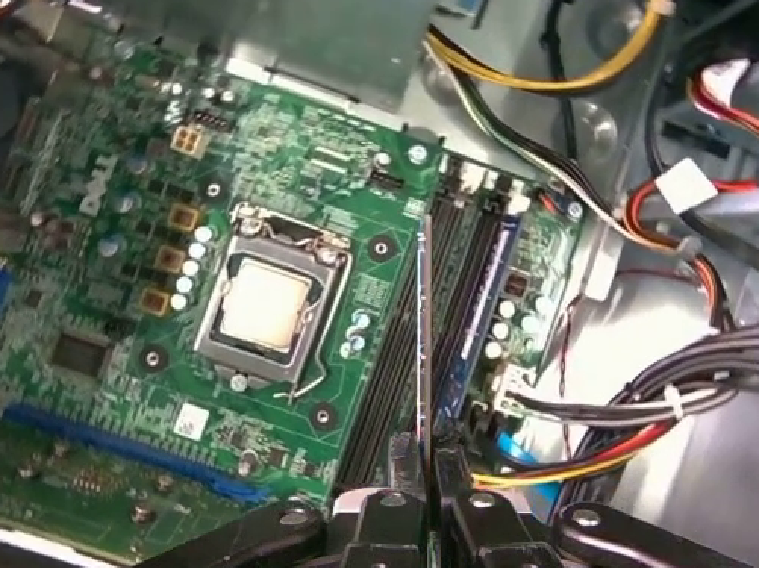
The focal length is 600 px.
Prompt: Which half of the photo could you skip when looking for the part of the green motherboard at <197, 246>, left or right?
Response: right

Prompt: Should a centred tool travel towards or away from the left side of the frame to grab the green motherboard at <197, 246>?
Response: towards

